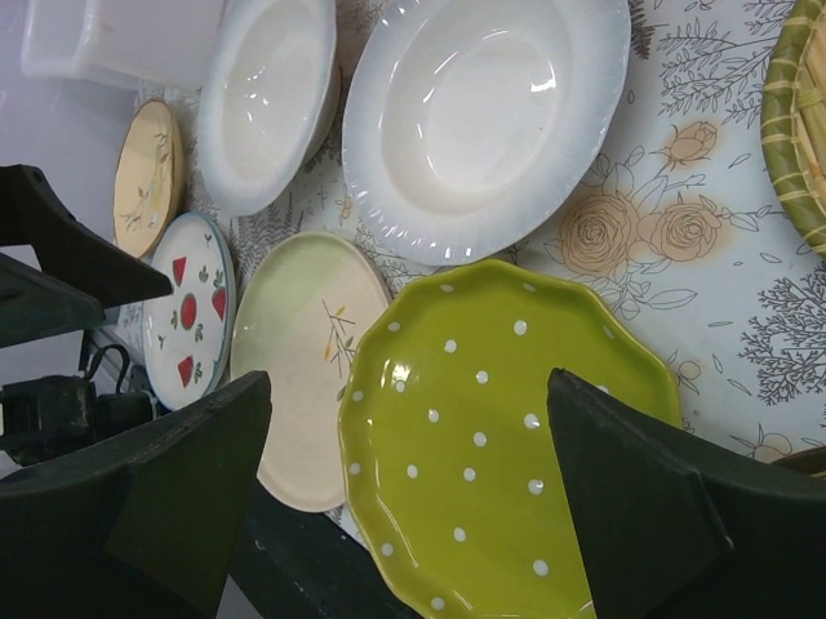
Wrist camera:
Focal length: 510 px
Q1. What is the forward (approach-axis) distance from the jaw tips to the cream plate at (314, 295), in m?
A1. 0.181 m

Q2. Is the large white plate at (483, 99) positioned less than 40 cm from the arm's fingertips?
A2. yes

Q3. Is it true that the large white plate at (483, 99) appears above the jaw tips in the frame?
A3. yes

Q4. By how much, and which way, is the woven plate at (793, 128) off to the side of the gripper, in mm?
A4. 139 mm to the right

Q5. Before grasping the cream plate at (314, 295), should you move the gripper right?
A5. no

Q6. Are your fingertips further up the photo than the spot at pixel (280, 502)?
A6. yes

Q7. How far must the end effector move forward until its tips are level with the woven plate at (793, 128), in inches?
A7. 3.5 in

